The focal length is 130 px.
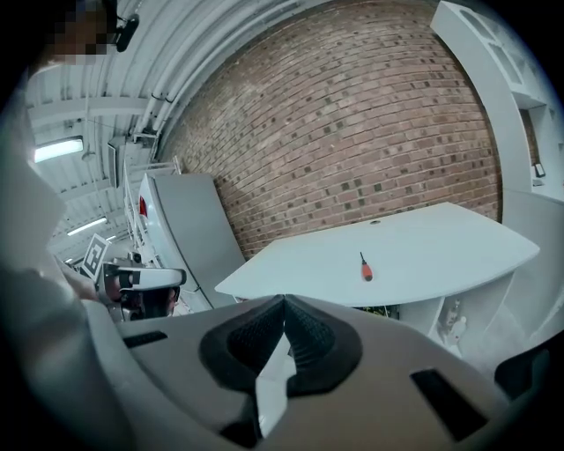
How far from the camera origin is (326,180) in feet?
2.530

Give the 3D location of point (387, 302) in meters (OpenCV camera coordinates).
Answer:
(0.227, 0.162, 0.226)

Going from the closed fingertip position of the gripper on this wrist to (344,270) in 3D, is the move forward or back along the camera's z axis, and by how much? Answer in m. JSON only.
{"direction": "forward", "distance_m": 0.293}

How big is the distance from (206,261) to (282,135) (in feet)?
3.452

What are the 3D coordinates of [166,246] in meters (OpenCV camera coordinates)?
(-0.810, 0.118, 0.731)

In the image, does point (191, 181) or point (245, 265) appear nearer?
point (245, 265)

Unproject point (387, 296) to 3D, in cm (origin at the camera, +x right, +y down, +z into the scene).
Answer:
(23.5, 15.3, 23.7)

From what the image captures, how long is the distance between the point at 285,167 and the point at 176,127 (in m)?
1.749

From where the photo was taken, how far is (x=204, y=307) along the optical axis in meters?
0.796

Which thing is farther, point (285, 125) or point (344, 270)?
point (285, 125)

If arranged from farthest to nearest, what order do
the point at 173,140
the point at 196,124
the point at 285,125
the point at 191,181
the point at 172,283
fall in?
the point at 173,140
the point at 196,124
the point at 191,181
the point at 285,125
the point at 172,283

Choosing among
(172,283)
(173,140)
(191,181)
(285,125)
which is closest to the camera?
(172,283)

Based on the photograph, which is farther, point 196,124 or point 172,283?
point 196,124

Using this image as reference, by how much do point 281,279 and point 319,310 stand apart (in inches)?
17.19

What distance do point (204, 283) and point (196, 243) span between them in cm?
29.5

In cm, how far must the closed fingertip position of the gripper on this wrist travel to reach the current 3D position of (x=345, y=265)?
39.3

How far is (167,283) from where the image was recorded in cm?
14.9

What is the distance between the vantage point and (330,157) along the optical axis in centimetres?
71.3

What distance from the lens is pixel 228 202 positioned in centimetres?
117.8

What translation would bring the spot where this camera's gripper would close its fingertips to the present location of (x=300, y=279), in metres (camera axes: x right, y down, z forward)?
(0.066, 0.126, 0.342)

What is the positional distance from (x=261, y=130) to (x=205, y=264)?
1.068 m

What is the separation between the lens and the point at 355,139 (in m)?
0.619

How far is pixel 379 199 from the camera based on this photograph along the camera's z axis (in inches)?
26.45

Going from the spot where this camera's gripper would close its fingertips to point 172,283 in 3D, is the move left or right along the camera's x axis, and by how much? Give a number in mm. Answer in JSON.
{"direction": "left", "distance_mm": 158}

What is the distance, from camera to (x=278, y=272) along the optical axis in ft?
1.827

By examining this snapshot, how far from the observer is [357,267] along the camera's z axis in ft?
1.266

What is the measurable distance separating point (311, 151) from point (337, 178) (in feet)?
0.764
